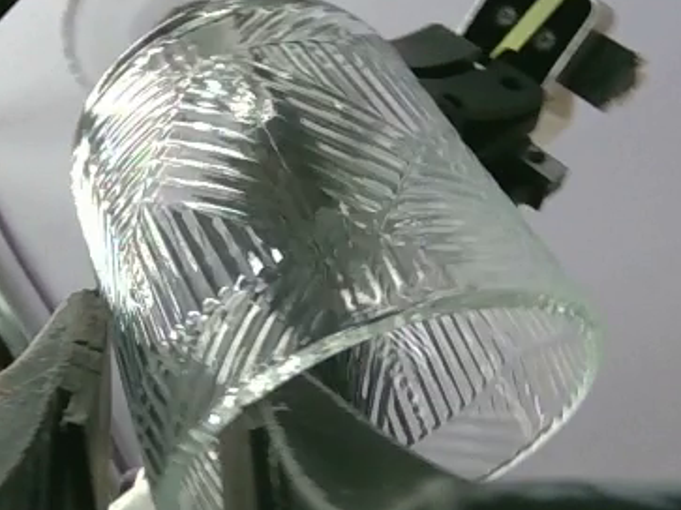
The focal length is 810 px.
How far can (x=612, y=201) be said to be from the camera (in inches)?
27.62

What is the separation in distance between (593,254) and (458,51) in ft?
1.497

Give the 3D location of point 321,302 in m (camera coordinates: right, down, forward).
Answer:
(-0.003, 0.007, 0.117)

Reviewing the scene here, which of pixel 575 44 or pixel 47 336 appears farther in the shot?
pixel 575 44

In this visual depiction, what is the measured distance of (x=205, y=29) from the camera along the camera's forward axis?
6.06 inches

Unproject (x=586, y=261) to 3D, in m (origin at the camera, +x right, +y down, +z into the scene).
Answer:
(0.194, 0.003, 0.711)

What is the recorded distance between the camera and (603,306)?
0.712 meters

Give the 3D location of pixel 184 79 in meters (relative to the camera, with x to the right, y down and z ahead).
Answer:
(-0.029, -0.033, 0.147)

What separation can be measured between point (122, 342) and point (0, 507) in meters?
0.072

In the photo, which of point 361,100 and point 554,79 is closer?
point 361,100

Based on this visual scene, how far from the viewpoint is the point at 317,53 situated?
150 millimetres

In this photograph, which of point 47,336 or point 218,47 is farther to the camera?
point 218,47

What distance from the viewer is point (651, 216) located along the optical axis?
696 millimetres

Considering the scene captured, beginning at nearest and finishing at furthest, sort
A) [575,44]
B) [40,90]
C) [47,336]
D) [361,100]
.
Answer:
1. [47,336]
2. [361,100]
3. [575,44]
4. [40,90]

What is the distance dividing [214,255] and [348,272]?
0.021m

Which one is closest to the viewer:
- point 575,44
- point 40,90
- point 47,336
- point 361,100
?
point 47,336

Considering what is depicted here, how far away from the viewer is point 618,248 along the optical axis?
70.4 centimetres

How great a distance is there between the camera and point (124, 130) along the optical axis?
14.8cm

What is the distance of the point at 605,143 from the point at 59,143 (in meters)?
0.530

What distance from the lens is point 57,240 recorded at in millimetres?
850

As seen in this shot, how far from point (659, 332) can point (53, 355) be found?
2.180 ft

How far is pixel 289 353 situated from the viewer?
113 mm

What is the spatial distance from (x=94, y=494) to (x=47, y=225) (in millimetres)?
783
